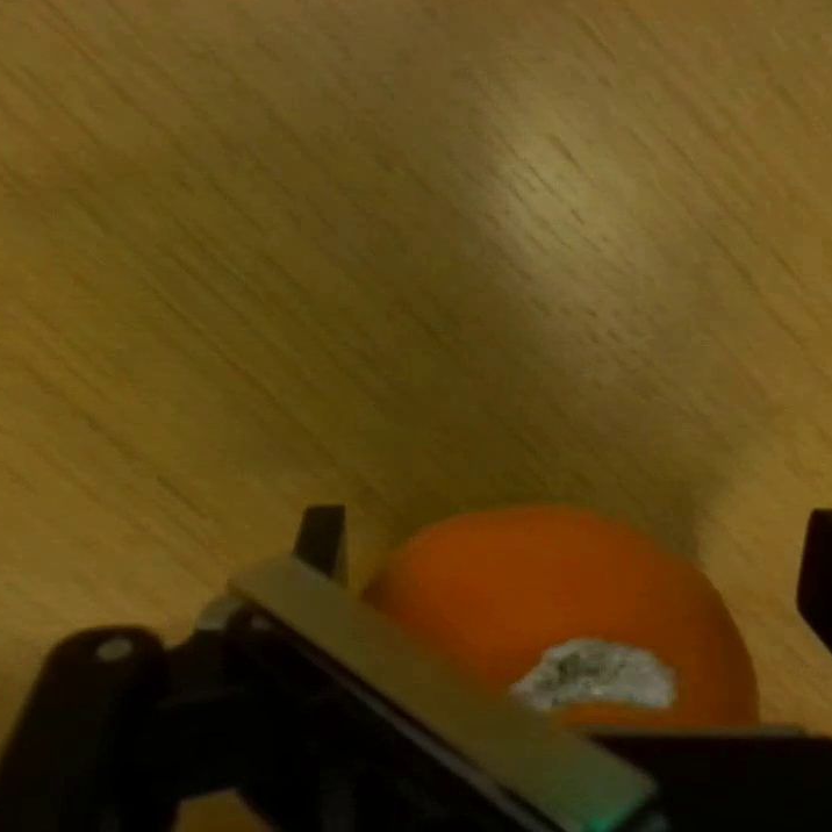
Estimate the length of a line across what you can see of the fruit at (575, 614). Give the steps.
True size ≈ 6.2 cm
Opposite edges: (407, 540), (758, 695)
Size in pixels = √((758 − 407)² + (695 − 540)²) = 384 px
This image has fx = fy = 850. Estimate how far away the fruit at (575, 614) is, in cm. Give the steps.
Distance = focal length × true size / size in pixels = 850 × 6.2 / 384 = 13.7 cm
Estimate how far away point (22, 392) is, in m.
0.164
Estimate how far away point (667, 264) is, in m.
0.181
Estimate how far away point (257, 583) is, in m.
0.116
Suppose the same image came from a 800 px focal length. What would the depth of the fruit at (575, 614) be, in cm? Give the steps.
Distance = focal length × true size / size in pixels = 800 × 6.2 / 384 = 12.9 cm
